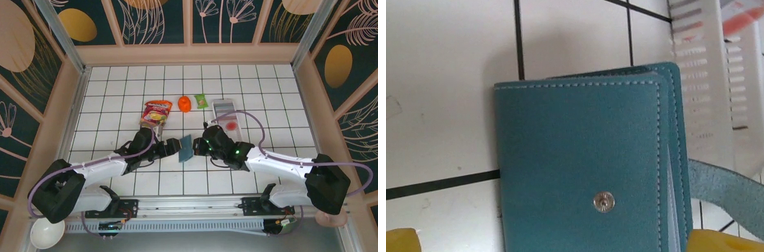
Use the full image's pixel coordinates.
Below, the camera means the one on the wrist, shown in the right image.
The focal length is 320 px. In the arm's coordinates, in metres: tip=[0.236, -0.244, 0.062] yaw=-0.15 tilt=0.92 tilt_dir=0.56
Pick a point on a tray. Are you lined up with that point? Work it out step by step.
Tray: pixel (696, 52)
Going straight down, the gripper lands at: (457, 219)
Error right in the picture ≈ 0.187 m
Error up in the picture ≈ 0.106 m
Picture right, in the arm's axes = (cos(yaw), sin(yaw)) = (cos(-0.15), sin(-0.15)) = (0.989, -0.149)
Picture up, in the arm's axes = (-sin(yaw), cos(yaw)) = (0.149, 0.989)
Move = error right × picture right + error up × picture up = 0.187 × (0.989, -0.149) + 0.106 × (0.149, 0.989) = (0.201, 0.077) m
Target = tip + move = (0.236, -0.244) + (0.201, 0.077) = (0.437, -0.167) m
Length of the move = √(0.201² + 0.077²) = 0.215 m
Lined up (within 0.02 m)? 0.215 ≥ 0.02, so no
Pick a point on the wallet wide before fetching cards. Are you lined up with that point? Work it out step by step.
Wallet wide before fetching cards: pixel (582, 150)
Going straight down, the gripper lands at: (457, 219)
Error right in the picture ≈ 0.033 m
Error up in the picture ≈ 0.027 m
Picture right, in the arm's axes = (cos(yaw), sin(yaw)) = (cos(-0.15), sin(-0.15)) = (0.989, -0.149)
Picture up, in the arm's axes = (-sin(yaw), cos(yaw)) = (0.149, 0.989)
Move = error right × picture right + error up × picture up = 0.033 × (0.989, -0.149) + 0.027 × (0.149, 0.989) = (0.037, 0.022) m
Target = tip + move = (0.236, -0.244) + (0.037, 0.022) = (0.273, -0.222) m
Length of the move = √(0.037² + 0.022²) = 0.043 m
Lined up (within 0.02 m)? 0.043 ≥ 0.02, so no
